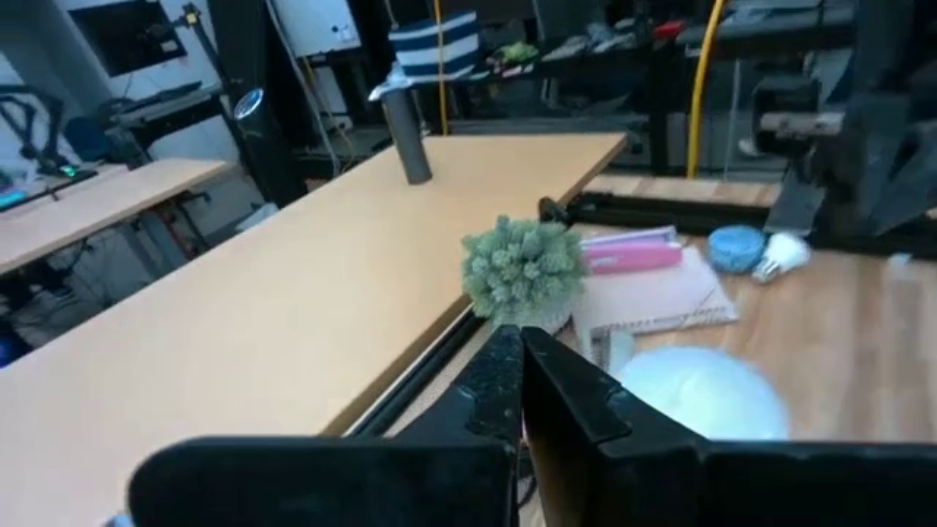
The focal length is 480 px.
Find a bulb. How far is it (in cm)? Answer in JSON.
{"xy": [785, 256], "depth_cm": 54.7}
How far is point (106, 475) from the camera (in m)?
0.565
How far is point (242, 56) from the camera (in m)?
3.544
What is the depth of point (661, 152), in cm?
232.8
